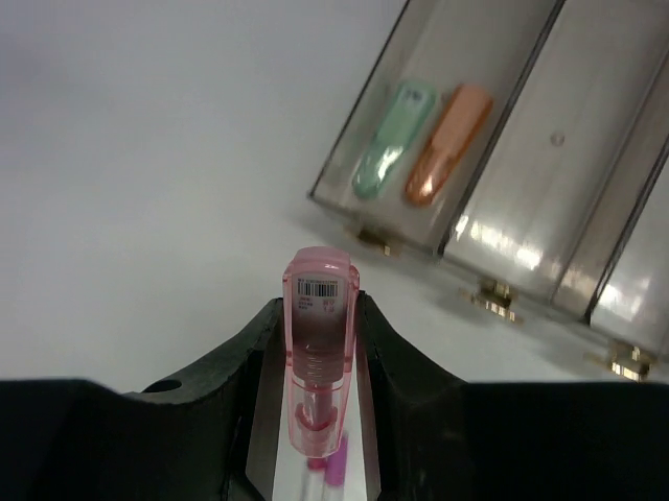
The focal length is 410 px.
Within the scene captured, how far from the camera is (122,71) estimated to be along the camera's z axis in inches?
12.68

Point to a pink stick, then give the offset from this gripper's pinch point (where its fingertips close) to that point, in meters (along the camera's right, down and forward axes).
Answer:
[319, 346], offset (-0.001, 0.013, -0.006)

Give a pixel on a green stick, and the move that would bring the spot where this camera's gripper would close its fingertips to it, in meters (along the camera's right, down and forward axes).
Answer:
(394, 137), offset (0.043, -0.095, 0.121)

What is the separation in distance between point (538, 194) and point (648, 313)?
9.7cm

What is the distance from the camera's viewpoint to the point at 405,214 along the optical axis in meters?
0.28

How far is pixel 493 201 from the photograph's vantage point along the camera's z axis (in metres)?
0.27

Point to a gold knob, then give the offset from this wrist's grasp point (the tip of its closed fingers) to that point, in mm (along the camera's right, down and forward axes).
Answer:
(497, 299), offset (95, 6, 80)

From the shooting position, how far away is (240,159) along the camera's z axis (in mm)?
301

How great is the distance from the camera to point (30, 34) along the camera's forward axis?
0.34 m

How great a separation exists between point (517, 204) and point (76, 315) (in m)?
0.33

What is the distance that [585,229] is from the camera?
0.26 metres

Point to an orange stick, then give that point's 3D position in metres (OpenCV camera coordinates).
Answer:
[447, 140], at (0.071, -0.073, 0.264)

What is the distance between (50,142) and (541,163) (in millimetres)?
368

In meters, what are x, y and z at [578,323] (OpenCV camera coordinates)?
(0.151, 0.043, 0.256)

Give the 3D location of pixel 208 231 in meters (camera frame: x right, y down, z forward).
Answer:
(-0.093, -0.016, 0.300)

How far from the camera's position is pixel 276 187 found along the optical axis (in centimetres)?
29.5

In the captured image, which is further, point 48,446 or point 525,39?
point 525,39

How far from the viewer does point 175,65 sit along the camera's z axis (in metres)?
0.32

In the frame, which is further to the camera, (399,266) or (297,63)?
(297,63)

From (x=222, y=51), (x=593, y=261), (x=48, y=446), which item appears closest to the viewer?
(x=48, y=446)

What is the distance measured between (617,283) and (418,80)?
0.605 ft
